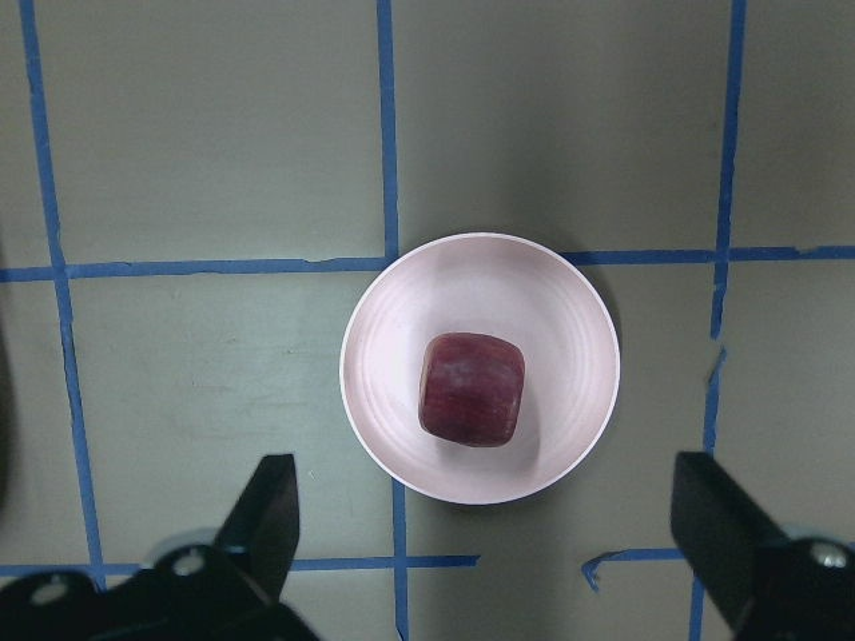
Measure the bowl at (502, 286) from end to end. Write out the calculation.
Real size ≈ 19.4 cm
Edges: (339, 368), (619, 368)
Apparent size = 619 - 339 = 280 px
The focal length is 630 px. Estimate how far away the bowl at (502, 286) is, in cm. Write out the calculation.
Distance from the camera = focal length · real size / apparent size = 630 · 19.4 / 280 = 43.6 cm
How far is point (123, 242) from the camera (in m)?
0.439
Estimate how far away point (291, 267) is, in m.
0.444
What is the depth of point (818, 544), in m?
0.101
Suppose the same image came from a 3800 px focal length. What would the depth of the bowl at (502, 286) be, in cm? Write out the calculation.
Distance from the camera = focal length · real size / apparent size = 3800 · 19.4 / 280 = 263.3 cm
